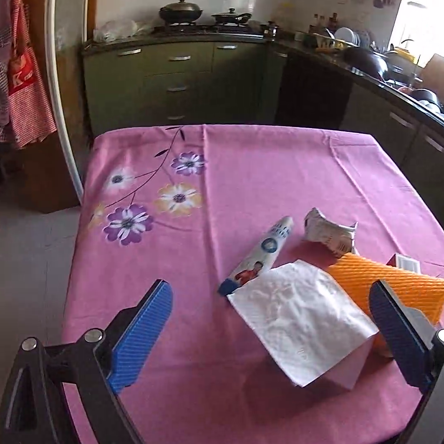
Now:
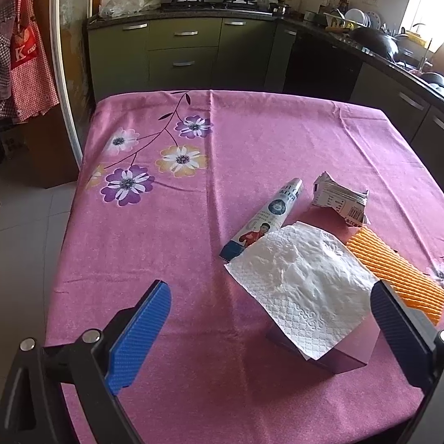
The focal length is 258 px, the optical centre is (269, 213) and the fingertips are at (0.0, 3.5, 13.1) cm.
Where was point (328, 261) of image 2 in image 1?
[321, 300]
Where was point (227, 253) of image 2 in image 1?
[224, 291]
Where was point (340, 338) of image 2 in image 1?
[328, 368]
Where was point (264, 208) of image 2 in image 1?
[257, 247]
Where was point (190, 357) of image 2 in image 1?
[192, 384]
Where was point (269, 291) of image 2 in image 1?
[266, 324]
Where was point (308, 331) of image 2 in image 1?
[298, 361]
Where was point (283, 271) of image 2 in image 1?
[279, 307]
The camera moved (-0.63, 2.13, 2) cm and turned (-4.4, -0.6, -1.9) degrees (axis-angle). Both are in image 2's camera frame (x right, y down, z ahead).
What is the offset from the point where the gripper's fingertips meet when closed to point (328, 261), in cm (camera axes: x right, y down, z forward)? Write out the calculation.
Same point in image 1: (321, 300)
Lens distortion: too large to triangulate
Depth by eye ≈ 19.9 cm
Right of the camera ≈ 4.7 cm
Down from the camera ≈ 3.8 cm
From the fingertips = (right, down, depth) − fingertips = (4.7, 3.8, 19.9) − (0.0, 3.5, 13.1) = (4.7, 0.3, 6.8) cm
Is that point where the fingertips would close? no
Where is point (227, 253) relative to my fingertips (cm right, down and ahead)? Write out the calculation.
Same point in image 1: (224, 291)
Lens distortion: too large to triangulate
Depth by eye ≈ 24.9 cm
Right of the camera = (x − centre x) × depth ÷ focal length = (227 − 269) × 24.9 ÷ 258 = -4.1 cm
Down from the camera = (y − centre y) × depth ÷ focal length = (253 − 213) × 24.9 ÷ 258 = 3.9 cm
From the fingertips = (right, down, depth) − fingertips = (-4.1, 3.9, 24.9) − (0.0, 3.5, 13.1) = (-4.1, 0.4, 11.8) cm
Is that point where the fingertips would close? no
